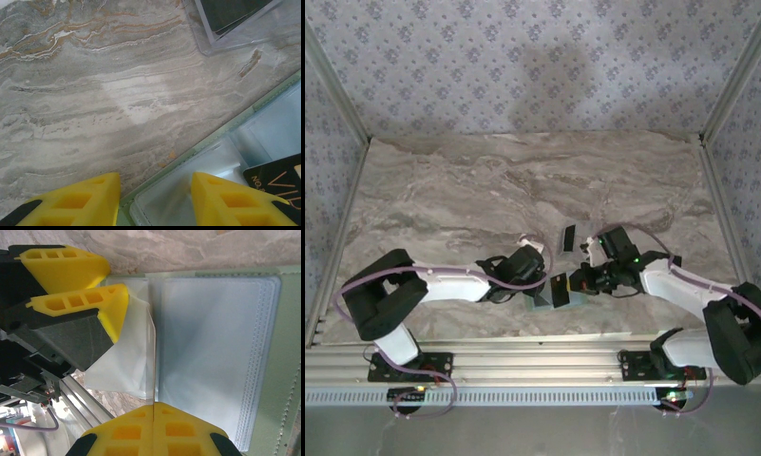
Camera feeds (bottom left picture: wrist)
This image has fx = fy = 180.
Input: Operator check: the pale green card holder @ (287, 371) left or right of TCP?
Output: right
